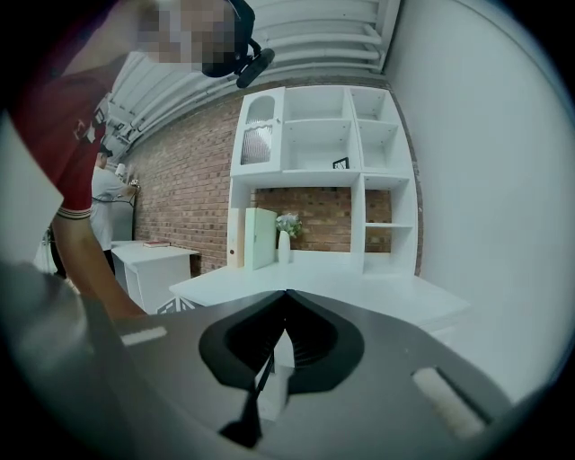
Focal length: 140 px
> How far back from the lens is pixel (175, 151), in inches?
approximately 49.4 in
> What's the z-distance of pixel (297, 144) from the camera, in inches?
approximately 34.5 in
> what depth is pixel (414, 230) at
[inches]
approximately 20.5 in
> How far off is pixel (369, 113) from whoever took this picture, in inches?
approximately 30.7 in
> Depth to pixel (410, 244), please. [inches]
approximately 21.6 in
